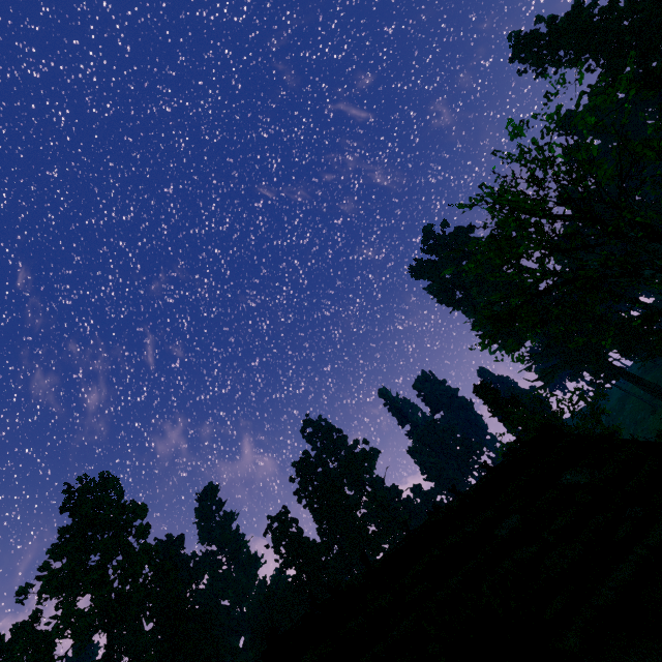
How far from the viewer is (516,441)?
44.1 feet

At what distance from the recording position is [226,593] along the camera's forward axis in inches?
3066

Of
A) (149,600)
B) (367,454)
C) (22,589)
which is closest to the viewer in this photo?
(22,589)

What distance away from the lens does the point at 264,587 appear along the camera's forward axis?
79.0 m

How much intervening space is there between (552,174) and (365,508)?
78213mm

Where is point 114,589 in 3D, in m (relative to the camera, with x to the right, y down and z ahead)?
(-27.97, 33.31, 42.72)

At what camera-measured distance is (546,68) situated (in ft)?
190

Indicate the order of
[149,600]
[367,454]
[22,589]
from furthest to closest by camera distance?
[367,454] > [149,600] > [22,589]

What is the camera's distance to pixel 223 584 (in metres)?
79.4

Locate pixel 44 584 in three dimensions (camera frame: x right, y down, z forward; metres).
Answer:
(-37.02, 32.87, 42.84)

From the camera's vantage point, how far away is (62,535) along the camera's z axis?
49688 millimetres

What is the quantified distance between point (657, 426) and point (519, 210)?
238ft

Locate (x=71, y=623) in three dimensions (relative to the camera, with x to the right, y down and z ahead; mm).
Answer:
(-30530, 34430, 39000)

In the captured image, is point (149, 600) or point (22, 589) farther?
point (149, 600)

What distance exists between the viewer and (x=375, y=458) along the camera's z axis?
77688 millimetres

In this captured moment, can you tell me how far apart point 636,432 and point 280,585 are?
8569 centimetres

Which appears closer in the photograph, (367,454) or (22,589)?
(22,589)

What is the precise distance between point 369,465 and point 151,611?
45.0 metres

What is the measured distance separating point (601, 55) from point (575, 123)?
6205 centimetres

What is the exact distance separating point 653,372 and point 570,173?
91482 mm

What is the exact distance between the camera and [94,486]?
192 feet

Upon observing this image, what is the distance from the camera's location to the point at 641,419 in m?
71.6
